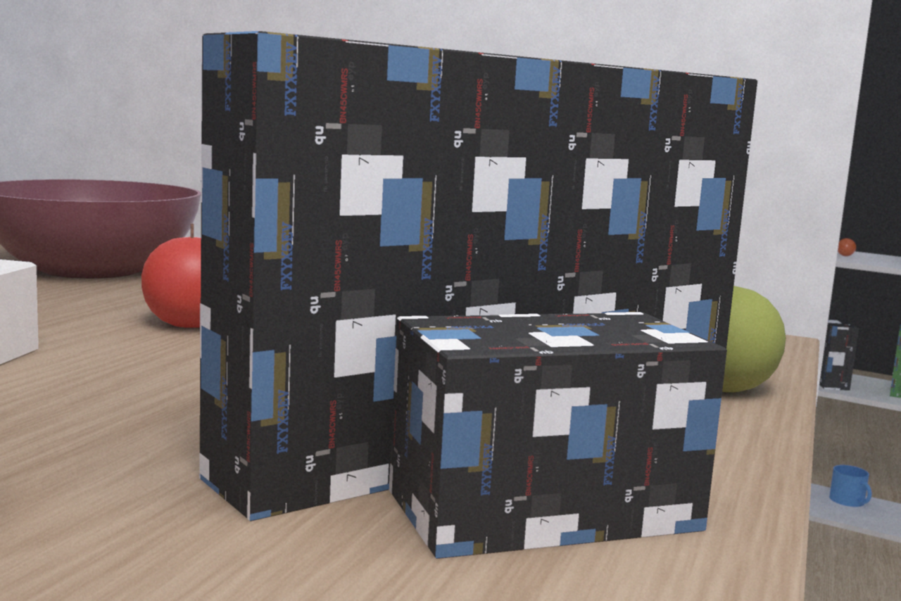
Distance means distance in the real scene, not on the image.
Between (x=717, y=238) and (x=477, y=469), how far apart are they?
0.236m

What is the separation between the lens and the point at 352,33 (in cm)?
123.5

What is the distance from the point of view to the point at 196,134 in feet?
4.405

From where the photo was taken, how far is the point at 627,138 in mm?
477

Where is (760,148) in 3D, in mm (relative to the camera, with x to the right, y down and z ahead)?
(343, -169, 1083)

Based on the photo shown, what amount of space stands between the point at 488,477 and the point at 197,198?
58.5cm

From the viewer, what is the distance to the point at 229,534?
37.9cm

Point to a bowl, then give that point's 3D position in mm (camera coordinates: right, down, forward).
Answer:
[91,225], at (-291, -61, 796)

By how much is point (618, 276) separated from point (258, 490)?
0.687 ft

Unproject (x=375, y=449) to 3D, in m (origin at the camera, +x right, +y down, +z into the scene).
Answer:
(-0.032, 0.064, 0.421)

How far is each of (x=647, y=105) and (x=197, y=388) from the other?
293 millimetres

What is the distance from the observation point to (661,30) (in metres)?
1.100

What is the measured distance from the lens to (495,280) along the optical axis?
443 millimetres

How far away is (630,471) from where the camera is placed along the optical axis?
38.8 centimetres

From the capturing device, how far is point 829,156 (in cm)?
105.9

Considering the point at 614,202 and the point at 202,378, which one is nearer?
the point at 202,378

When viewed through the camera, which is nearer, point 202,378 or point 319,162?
point 319,162

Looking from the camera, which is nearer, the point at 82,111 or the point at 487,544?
the point at 487,544
